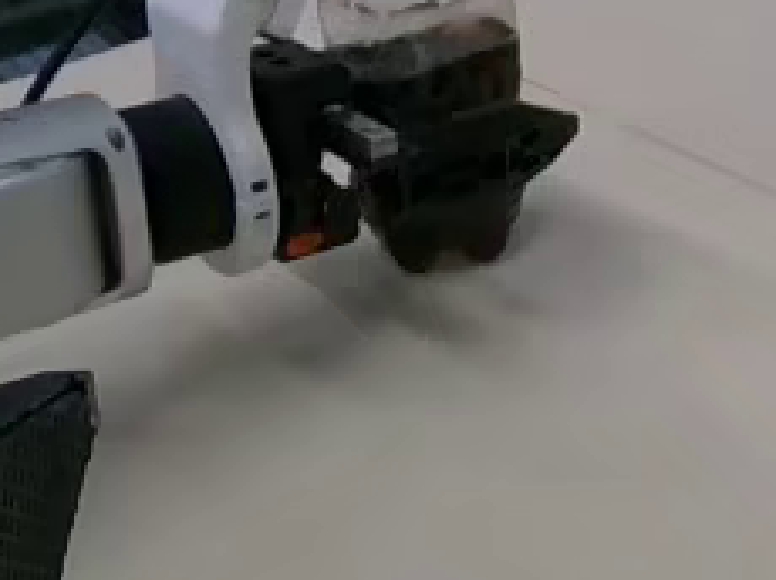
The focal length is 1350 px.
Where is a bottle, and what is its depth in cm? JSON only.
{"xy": [413, 1], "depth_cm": 40.7}
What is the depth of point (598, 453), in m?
0.37
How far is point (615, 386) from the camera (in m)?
0.40
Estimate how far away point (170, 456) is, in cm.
39.3
